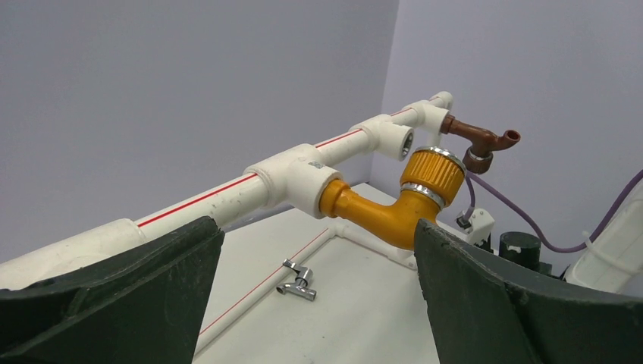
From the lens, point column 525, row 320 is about 0.063 metres away.
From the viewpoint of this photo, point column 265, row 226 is 0.844 metres away.
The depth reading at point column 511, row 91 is 0.767 metres.
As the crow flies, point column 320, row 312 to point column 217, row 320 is 0.183 metres.
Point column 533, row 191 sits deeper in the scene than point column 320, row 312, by 0.174 metres.
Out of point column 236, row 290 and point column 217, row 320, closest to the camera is point column 217, row 320.
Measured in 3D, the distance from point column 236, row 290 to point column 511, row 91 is 0.756 metres.
